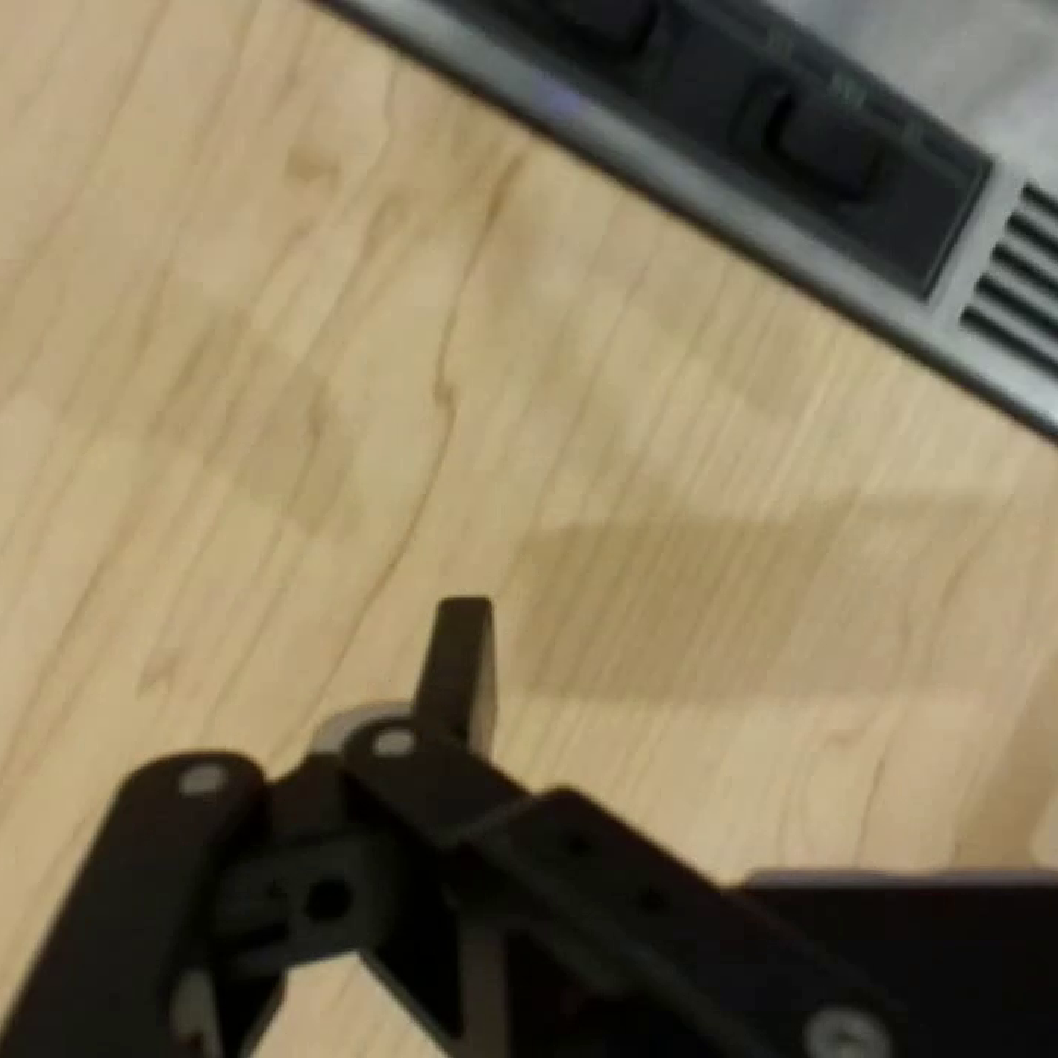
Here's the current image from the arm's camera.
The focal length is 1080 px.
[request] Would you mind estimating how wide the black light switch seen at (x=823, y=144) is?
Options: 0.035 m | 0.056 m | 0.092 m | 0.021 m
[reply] 0.021 m
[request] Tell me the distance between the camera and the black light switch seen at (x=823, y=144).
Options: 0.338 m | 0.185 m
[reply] 0.185 m
